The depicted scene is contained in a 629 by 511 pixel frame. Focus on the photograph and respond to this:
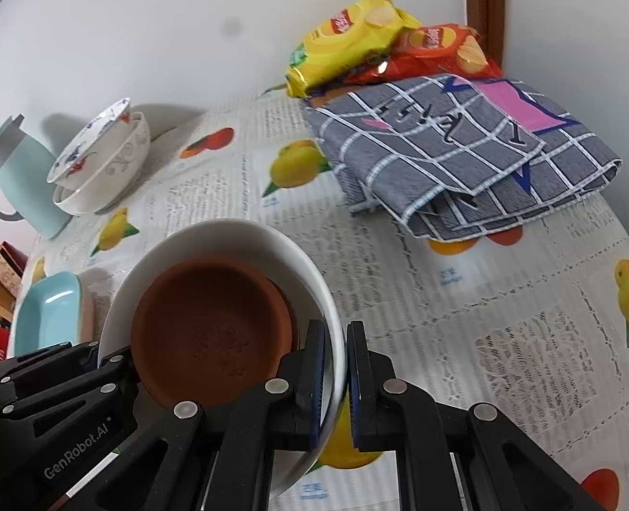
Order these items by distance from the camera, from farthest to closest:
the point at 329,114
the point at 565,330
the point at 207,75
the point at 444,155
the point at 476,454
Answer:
the point at 207,75 → the point at 329,114 → the point at 444,155 → the point at 565,330 → the point at 476,454

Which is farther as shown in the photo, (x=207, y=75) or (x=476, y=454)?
(x=207, y=75)

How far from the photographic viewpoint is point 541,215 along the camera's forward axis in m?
0.18

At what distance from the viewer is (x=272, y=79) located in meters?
0.43

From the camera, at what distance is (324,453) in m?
0.15

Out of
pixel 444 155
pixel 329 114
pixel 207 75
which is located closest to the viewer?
pixel 444 155

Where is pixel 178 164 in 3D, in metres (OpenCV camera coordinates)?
(-0.186, -0.123, 0.355)

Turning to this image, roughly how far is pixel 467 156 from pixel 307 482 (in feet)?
0.86

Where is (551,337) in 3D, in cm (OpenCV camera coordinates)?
(15.6, 5.6, 14.3)

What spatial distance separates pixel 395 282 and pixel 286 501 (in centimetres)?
16.7

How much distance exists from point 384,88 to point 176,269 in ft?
0.84

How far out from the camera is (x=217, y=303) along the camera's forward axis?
13.1 cm

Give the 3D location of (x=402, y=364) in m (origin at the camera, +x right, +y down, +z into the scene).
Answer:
(0.054, 0.068, 0.169)

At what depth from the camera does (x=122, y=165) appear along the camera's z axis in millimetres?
314

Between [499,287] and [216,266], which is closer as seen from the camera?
[216,266]

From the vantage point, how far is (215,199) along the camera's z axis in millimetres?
293

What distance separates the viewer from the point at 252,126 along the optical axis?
361mm

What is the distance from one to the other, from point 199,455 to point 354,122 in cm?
24.5

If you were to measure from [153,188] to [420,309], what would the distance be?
0.34 metres

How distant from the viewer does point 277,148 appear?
12.29 inches

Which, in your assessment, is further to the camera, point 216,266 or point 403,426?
point 216,266

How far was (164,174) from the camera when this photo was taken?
1.146 ft

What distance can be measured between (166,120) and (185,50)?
0.14 meters
